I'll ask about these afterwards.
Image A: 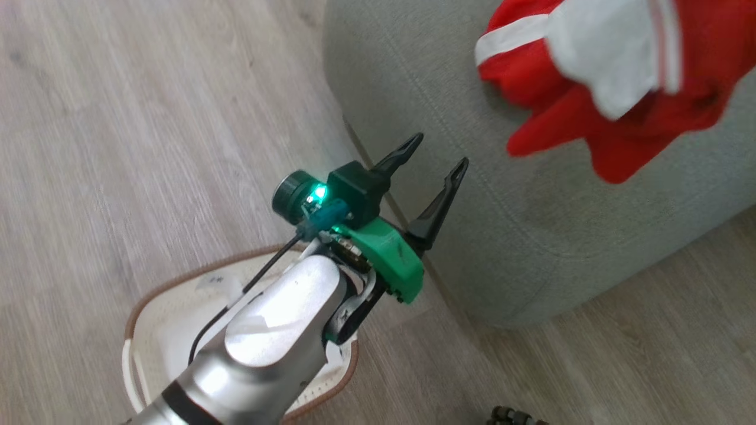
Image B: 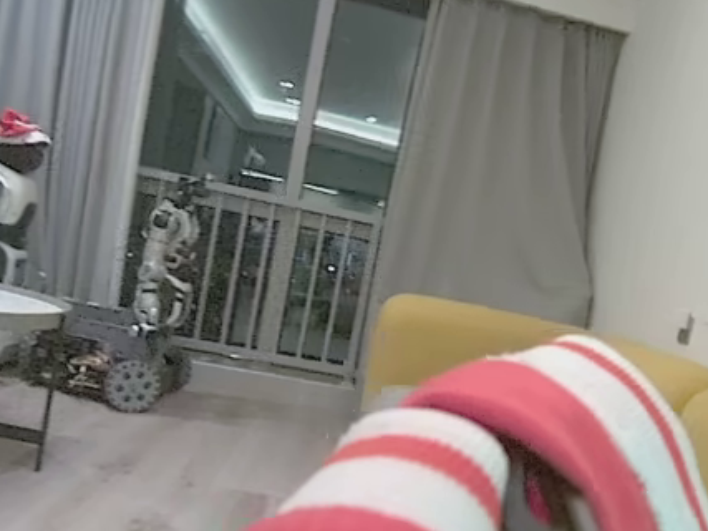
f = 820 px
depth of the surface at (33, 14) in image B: 3.81 m
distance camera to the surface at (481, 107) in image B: 3.96 m
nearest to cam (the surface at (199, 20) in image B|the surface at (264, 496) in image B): the surface at (264, 496) in image B
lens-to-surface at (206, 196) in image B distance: 3.90 m
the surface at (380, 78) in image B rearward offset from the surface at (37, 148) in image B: 0.60 m
